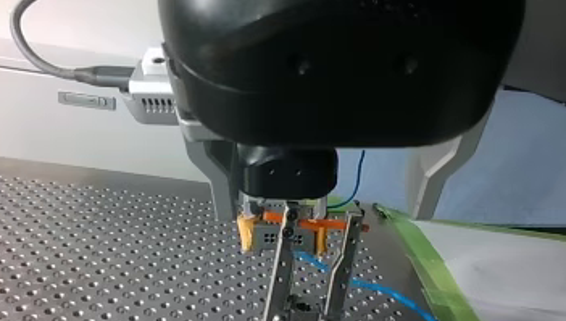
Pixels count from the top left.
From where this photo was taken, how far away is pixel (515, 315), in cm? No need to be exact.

47 cm

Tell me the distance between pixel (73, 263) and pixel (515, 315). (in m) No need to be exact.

0.42 m

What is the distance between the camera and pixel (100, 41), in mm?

1267 mm

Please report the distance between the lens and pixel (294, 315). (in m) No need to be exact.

0.19 m

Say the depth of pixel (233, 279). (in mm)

438 mm

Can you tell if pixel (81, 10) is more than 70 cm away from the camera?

Yep

